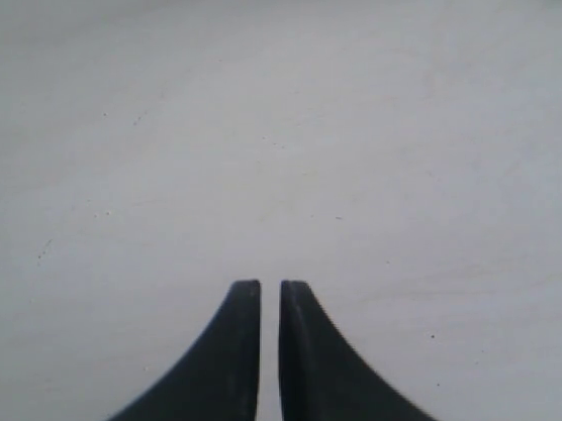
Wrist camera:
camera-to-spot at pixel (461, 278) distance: 30.8 cm
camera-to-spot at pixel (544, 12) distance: 28.0 cm
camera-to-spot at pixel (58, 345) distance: 36.9 cm
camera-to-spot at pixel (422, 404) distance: 32.4 cm
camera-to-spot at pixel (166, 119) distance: 33.0 cm
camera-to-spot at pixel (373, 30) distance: 29.8 cm
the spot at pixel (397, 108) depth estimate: 30.1 cm
